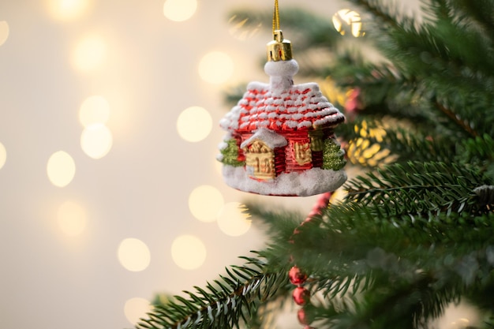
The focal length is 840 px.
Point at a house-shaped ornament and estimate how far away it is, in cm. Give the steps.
Pixel: (282, 134)
Edges: (275, 31), (287, 194)
Size in pixels = √((287 - 275)² + (194 - 31)²) = 163 px
Real size ≈ 8.0 cm
Distance = focal length × real size / size in pixels = 840 × 8.0 / 163 = 41.2 cm
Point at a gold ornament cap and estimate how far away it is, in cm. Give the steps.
Pixel: (278, 48)
Edges: (278, 30), (280, 60)
Size in pixels = √((280 - 278)² + (60 - 30)²) = 30 px
Real size ≈ 1.5 cm
Distance = focal length × real size / size in pixels = 840 × 1.5 / 30 = 42.0 cm
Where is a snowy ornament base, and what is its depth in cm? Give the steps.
Pixel: (286, 181)
Edges: (224, 180), (344, 181)
Size in pixels = √((344 - 224)² + (181 - 180)²) = 120 px
Real size ≈ 5.8 cm
Distance = focal length × real size / size in pixels = 840 × 5.8 / 120 = 40.6 cm
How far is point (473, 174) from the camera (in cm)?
29.9
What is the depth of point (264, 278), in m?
0.306
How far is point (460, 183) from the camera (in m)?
0.293
